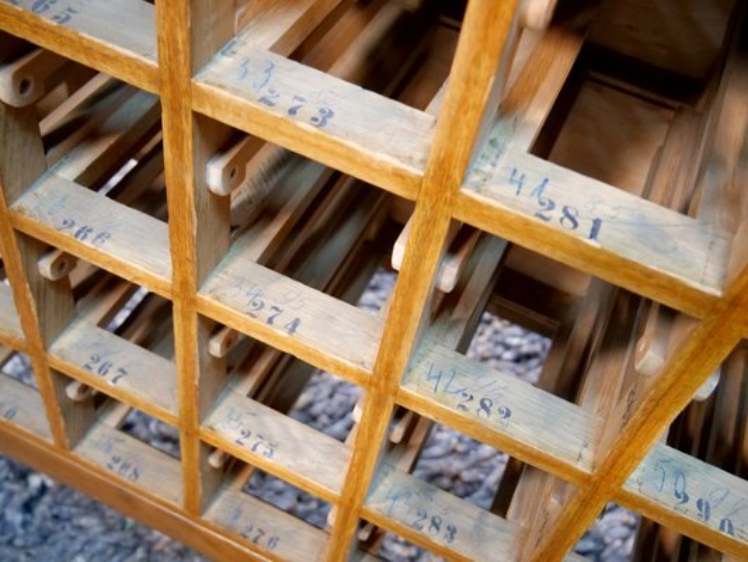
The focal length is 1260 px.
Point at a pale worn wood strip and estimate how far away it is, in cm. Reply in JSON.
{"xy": [595, 228], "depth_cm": 92.6}
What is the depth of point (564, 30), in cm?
111.7
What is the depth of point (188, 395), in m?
1.254
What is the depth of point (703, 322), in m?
0.922
